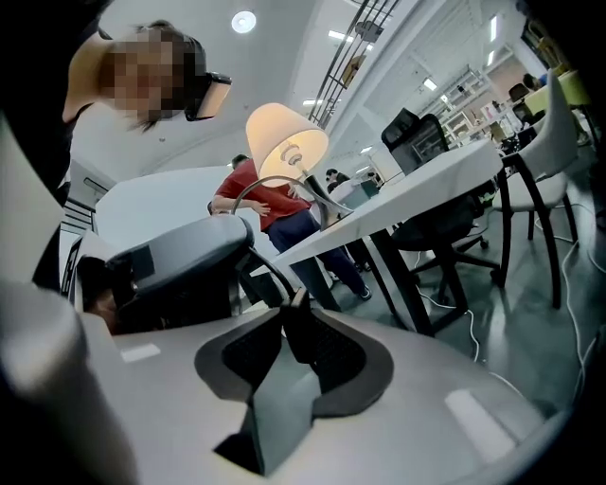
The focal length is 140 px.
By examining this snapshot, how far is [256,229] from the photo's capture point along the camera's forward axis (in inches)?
89.05

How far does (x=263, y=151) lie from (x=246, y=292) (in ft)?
4.891

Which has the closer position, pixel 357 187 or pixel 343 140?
pixel 357 187

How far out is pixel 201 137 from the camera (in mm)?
3683

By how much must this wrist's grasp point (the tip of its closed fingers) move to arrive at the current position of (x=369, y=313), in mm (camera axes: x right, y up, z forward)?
(553, -513, 873)

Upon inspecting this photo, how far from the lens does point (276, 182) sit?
1.361 ft

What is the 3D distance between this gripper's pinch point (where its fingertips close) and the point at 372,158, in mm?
642

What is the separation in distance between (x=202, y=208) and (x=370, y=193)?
7.865 feet

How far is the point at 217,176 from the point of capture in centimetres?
221.3

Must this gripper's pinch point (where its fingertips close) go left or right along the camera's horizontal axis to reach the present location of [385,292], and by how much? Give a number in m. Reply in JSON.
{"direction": "right", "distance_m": 0.524}

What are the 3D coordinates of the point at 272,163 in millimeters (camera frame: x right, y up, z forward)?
(-75, 213, 365)

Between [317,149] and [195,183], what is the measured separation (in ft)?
8.540

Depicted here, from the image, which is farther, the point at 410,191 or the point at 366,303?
the point at 366,303

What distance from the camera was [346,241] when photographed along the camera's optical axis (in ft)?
0.380

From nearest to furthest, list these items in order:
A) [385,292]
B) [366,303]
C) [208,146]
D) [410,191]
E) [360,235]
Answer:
[410,191], [360,235], [385,292], [366,303], [208,146]

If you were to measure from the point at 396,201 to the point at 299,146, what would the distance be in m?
0.354

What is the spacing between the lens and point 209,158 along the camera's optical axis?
4.539 metres

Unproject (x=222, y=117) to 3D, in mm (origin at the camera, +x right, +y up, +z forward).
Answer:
(-2480, 3976, 3479)

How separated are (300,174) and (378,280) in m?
0.705

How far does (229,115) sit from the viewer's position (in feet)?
11.476

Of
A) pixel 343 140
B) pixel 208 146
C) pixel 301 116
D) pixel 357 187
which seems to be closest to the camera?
pixel 301 116

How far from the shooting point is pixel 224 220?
0.079m

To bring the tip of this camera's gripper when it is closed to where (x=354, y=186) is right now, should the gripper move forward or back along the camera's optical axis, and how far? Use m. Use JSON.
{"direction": "forward", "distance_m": 0.506}

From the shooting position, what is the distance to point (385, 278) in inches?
48.92

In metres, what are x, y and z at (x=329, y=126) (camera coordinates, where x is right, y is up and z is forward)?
(0.784, 2.925, 3.077)

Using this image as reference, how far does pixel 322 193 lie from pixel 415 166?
101.7 centimetres

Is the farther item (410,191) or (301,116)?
(301,116)
